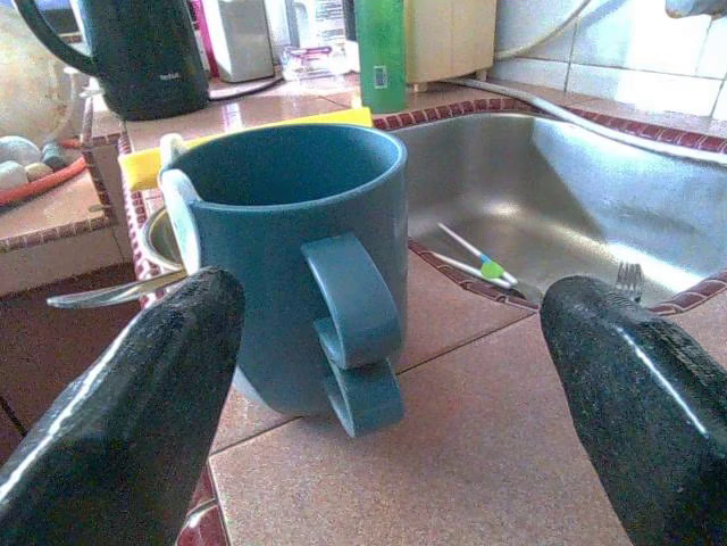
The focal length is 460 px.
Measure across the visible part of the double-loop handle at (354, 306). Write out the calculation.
True span ≈ 5.4 cm
Endpoints: (342, 235), (375, 430)
Span in the image = √((375 - 342)² + (430 - 235)²) = 198 px
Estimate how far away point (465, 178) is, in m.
0.61
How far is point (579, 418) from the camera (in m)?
0.08
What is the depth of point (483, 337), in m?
0.21
